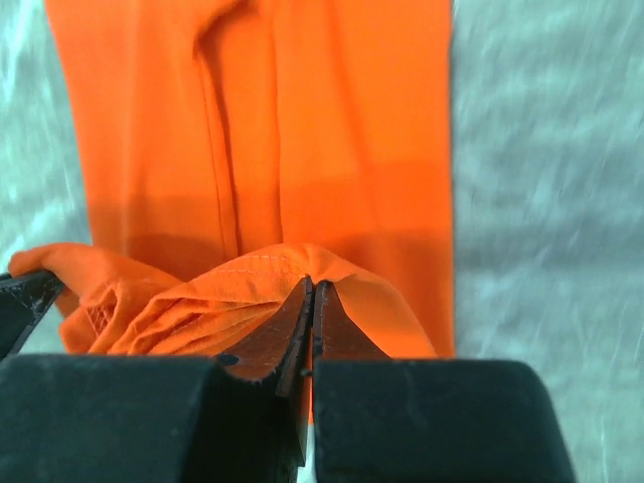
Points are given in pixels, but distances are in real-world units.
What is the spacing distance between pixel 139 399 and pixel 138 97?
230 mm

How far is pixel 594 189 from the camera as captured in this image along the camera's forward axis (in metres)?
0.199

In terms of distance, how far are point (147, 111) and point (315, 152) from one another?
0.099m

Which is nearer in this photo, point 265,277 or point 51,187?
point 265,277

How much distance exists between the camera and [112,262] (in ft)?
0.600

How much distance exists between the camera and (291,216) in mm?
221

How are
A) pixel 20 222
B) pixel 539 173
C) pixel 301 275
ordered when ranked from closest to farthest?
pixel 301 275 → pixel 539 173 → pixel 20 222

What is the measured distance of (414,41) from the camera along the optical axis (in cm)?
19.7

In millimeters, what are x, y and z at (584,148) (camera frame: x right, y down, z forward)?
(127, -45, 196)

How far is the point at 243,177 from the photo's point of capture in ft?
0.730

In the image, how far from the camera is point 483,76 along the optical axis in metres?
0.199

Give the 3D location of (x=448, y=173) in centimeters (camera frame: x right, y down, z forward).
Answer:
(6.2, -3.5, 20.8)

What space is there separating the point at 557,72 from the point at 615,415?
186mm

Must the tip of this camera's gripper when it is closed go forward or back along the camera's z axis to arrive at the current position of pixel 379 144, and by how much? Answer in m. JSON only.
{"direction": "forward", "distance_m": 0.059}

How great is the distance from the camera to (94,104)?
0.776 ft

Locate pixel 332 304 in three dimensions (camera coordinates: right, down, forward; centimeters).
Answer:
(0.1, 1.9, 11.5)

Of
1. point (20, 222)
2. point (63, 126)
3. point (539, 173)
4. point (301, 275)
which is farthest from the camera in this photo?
point (20, 222)

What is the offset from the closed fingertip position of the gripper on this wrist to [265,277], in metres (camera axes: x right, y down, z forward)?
(-0.019, -0.004, 0.002)

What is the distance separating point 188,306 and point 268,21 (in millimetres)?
150

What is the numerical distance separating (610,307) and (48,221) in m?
0.348

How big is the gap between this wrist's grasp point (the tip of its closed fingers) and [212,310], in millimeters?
41

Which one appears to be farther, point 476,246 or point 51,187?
point 51,187

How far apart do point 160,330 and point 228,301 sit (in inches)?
1.20

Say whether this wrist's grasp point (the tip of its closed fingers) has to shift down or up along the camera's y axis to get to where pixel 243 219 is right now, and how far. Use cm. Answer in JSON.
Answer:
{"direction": "up", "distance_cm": 3.0}

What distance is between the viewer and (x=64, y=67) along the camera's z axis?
240 mm

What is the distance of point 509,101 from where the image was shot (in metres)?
0.199
